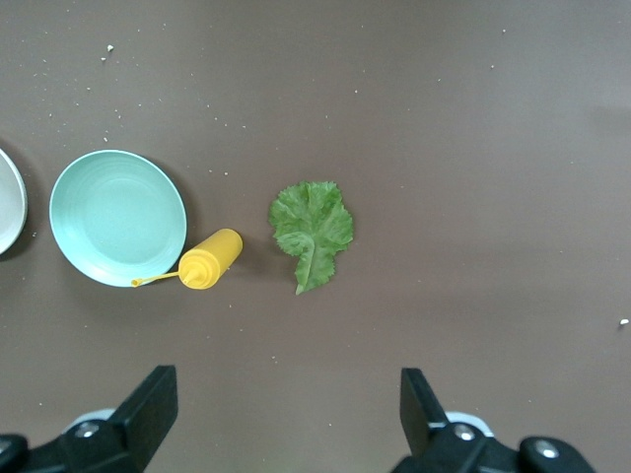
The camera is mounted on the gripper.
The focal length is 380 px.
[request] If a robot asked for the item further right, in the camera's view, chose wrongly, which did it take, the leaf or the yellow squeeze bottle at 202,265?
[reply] the yellow squeeze bottle
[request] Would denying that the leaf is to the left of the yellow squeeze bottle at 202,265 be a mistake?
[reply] no
